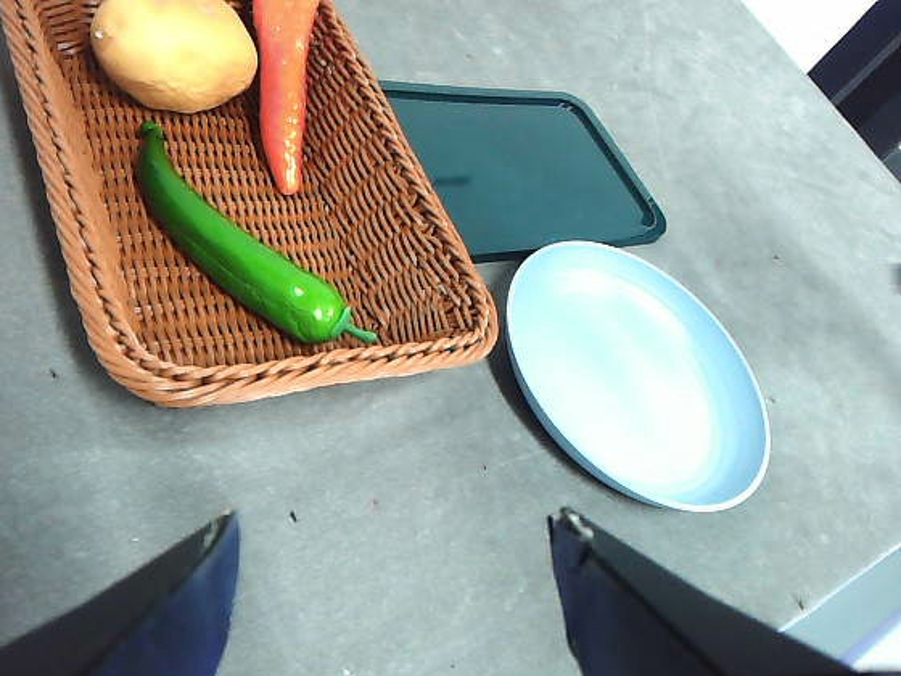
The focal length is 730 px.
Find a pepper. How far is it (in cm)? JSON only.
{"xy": [237, 255], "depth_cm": 35.1}
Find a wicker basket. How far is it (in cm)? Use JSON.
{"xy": [97, 308], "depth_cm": 28.2}
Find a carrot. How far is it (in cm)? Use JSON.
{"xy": [283, 79], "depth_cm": 41.4}
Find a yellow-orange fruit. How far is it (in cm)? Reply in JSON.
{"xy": [176, 50], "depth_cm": 37.6}
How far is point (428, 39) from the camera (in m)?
0.60
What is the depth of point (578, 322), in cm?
49.3
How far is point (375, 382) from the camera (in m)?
0.40
